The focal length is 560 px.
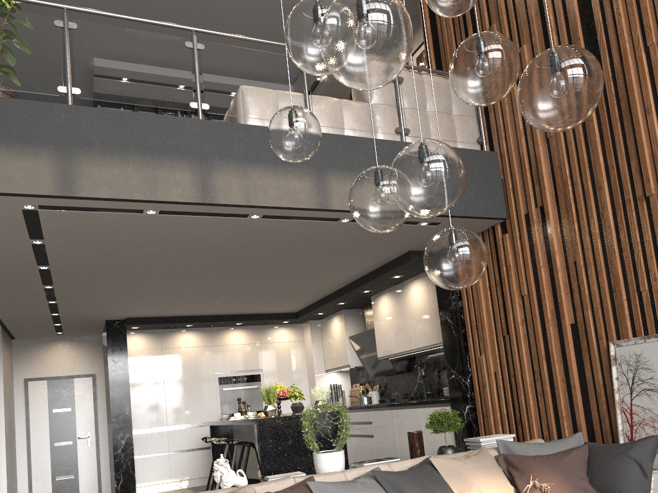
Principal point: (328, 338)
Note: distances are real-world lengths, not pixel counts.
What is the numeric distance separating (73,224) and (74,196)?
0.53 m

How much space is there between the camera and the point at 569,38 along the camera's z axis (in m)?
4.18

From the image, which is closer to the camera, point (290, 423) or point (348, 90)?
point (348, 90)

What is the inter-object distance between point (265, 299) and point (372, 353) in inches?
64.1

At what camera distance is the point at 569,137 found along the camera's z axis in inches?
165

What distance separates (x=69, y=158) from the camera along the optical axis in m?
3.47

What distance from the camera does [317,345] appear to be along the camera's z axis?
8.79m

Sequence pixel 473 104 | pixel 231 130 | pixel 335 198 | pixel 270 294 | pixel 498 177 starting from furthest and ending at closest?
pixel 270 294, pixel 498 177, pixel 335 198, pixel 231 130, pixel 473 104

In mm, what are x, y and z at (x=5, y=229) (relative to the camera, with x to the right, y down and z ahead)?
(-2236, -751, 3887)

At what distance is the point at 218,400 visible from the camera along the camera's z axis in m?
8.35

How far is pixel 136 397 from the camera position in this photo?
7.91 metres

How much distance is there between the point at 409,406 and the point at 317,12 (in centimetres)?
502

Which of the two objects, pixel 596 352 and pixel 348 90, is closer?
pixel 596 352

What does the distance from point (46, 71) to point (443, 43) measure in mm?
3740

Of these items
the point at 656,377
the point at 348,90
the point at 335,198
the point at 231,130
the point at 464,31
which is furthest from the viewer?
the point at 464,31

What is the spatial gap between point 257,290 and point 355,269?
128 cm

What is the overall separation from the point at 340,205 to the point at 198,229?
3.61 ft

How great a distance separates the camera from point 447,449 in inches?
162

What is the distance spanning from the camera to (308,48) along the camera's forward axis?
163 centimetres

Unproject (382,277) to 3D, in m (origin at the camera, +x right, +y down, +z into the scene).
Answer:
(0.59, -0.67, 6.23)

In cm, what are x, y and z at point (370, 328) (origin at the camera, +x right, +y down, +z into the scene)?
(57, -13, 775)

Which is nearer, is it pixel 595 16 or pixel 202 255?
pixel 595 16

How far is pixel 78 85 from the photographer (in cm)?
364
